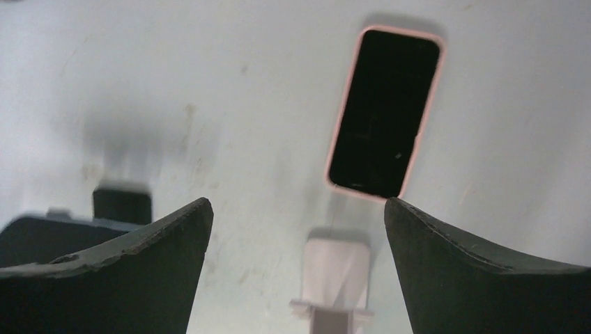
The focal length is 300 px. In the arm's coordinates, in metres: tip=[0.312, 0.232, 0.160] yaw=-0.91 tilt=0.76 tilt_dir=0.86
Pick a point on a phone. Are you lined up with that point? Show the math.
Phone: pixel (398, 58)
Going straight down, the gripper lands at: (326, 165)
Gap right in the picture ~ 0.064 m
Gap up in the picture ~ 0.095 m
Picture right, in the arm's axes = (cos(yaw), sin(yaw)) = (cos(-0.91), sin(-0.91)) = (0.614, -0.790)
Picture up, in the arm's axes = (-sin(yaw), cos(yaw)) = (0.790, 0.614)
Move = gap right * picture right + gap up * picture up = 0.064 * (0.614, -0.790) + 0.095 * (0.790, 0.614) = (0.114, 0.008) m
Target = tip + move = (0.312, 0.232) + (0.114, 0.008) = (0.426, 0.240) m
Length of the move = sqrt(0.114**2 + 0.008**2) = 0.114 m
Lined up (within 0.02 m)? 0.114 >= 0.02, so no
